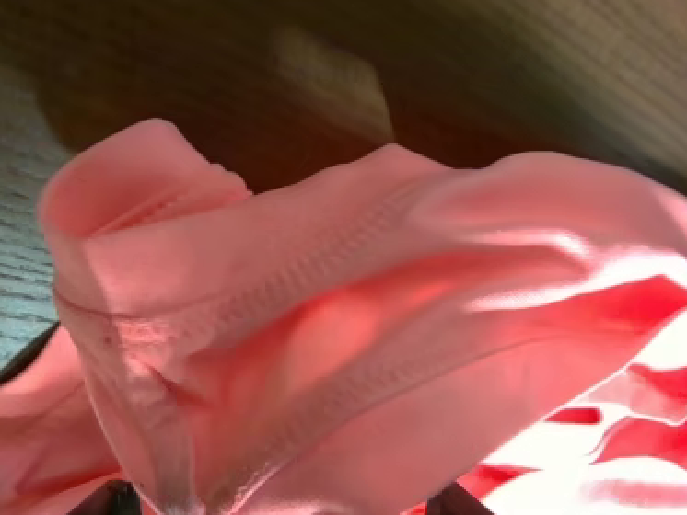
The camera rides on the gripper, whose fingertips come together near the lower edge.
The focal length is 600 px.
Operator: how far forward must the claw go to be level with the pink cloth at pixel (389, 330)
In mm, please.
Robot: 25 millimeters
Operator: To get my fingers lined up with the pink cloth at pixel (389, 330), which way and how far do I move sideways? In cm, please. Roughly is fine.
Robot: right 2 centimeters
